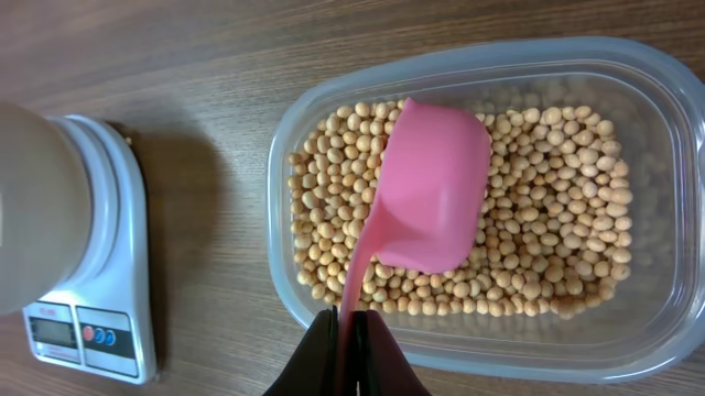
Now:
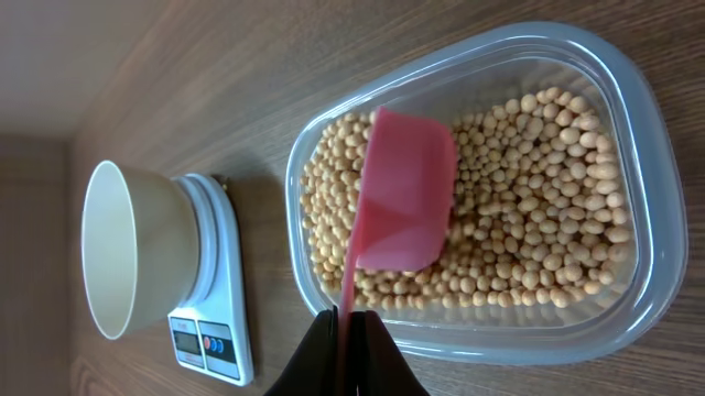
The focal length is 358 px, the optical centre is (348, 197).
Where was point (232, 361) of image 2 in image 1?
[130, 356]
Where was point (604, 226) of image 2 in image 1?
[605, 245]
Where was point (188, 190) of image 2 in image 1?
[76, 137]
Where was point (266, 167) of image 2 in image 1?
[195, 125]
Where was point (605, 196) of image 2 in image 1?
[614, 218]
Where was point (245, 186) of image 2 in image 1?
[160, 143]
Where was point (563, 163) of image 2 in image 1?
[571, 180]
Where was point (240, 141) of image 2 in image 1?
[157, 86]
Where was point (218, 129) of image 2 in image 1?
[121, 63]
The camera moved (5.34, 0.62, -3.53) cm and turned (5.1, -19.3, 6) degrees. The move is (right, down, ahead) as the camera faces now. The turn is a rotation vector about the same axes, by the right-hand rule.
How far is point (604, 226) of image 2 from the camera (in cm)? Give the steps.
In image 1: (605, 245)
Lens distortion: small
Corrected for the turn = (605, 245) rotated by (-5.1, 19.3, -6) degrees = (875, 258)
Shift in x = 875 - 604 = 271 px
Pixels from centre = 875 - 348 = 527 px
Depth = (focal length × move right - pixels from centre × move ahead) / shift = (358 × 5.34 - 527 × (-3.53)) / 271 = (1911.72 - (-1860.31)) / 271 = 3772.03 / 271 = 13.9 cm
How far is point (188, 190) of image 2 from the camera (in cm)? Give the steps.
In image 1: (76, 137)
Lens distortion: small
Corrected for the turn = (76, 137) rotated by (-5.1, 19.3, -6) degrees = (231, 195)
Shift in x = 231 - 188 = 43 px
Pixels from centre = 231 - 348 = -117 px
Depth = (focal length × move right - pixels from centre × move ahead) / shift = (358 × 5.34 - (-117) × (-3.53)) / 43 = (1911.72 - 413.01) / 43 = 1498.71 / 43 = 34.9 cm
